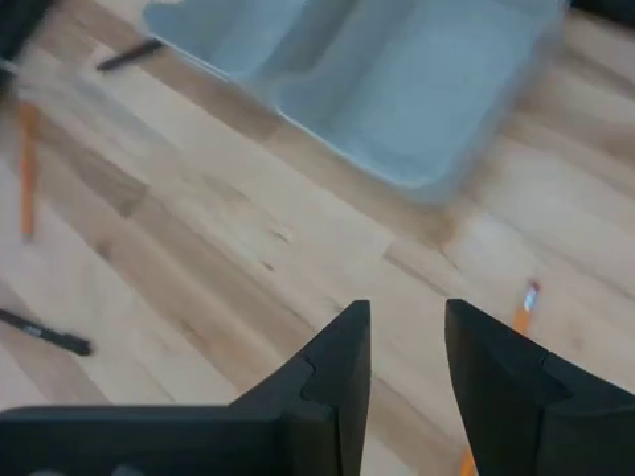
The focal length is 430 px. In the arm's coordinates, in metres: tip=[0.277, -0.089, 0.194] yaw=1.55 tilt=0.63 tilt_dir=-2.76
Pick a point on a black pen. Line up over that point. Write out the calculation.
Black pen: at (66, 341)
Spot straight below the gripper: (462, 327)
Offset right in the picture ≈ -0.363 m
Offset up in the picture ≈ -0.015 m
Picture right, in the arm's axes = (cos(yaw), sin(yaw)) = (cos(1.55), sin(1.55)) = (0.021, 1.000)
Picture up, in the arm's axes = (-sin(yaw), cos(yaw)) = (-1.000, 0.021)
Move = offset right × picture right + offset up × picture up = -0.363 × (0.021, 1.000) + (-0.015) × (-1.000, 0.021) = (0.007, -0.363) m
Target = tip + move = (0.277, -0.089) + (0.007, -0.363) = (0.284, -0.452) m
Length of the move = √(0.007² + (-0.363)²) = 0.363 m
Lined up before the move (within 0.02 m)? 0.363 ≥ 0.02, so no
